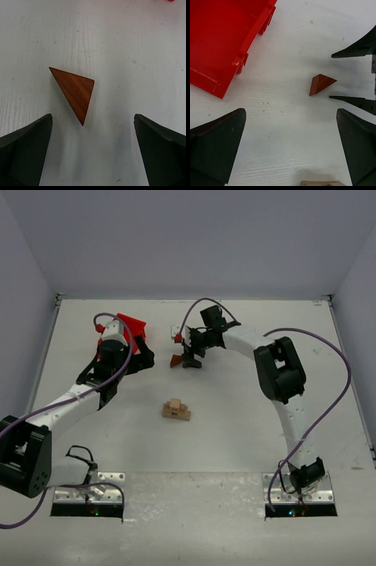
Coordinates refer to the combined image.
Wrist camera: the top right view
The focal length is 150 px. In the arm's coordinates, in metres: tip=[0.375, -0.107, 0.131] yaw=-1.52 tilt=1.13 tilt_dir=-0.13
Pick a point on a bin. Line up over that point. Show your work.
Bin: pixel (214, 42)
Where the gripper would land: (265, 125)
Offset right in the picture ≈ -0.095 m
Offset up in the picture ≈ 0.133 m
Picture right, in the arm's axes = (cos(yaw), sin(yaw)) = (cos(-1.52), sin(-1.52)) = (0.051, -0.999)
Picture up, in the arm's axes = (-sin(yaw), cos(yaw)) = (0.999, 0.051)
Move = offset right × picture right + offset up × picture up = -0.095 × (0.051, -0.999) + 0.133 × (0.999, 0.051) = (0.128, 0.102) m
Goal = tip + move = (0.375, -0.107) + (0.128, 0.102) = (0.503, -0.005) m
Length of the move = √(0.128² + 0.102²) = 0.164 m
Lined up before the move (within 0.02 m)? 0.164 ≥ 0.02, so no
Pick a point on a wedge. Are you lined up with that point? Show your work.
Wedge: pixel (320, 84)
Where the gripper would land: (265, 125)
Offset right in the picture ≈ 0.095 m
Offset up in the picture ≈ 0.077 m
Picture right, in the arm's axes = (cos(yaw), sin(yaw)) = (cos(-1.52), sin(-1.52)) = (0.051, -0.999)
Picture up, in the arm's axes = (-sin(yaw), cos(yaw)) = (0.999, 0.051)
Move = offset right × picture right + offset up × picture up = 0.095 × (0.051, -0.999) + 0.077 × (0.999, 0.051) = (0.082, -0.091) m
Goal = tip + move = (0.375, -0.107) + (0.082, -0.091) = (0.457, -0.198) m
Length of the move = √(0.082² + (-0.091)²) = 0.122 m
Lined up (within 0.02 m)? 0.122 ≥ 0.02, so no
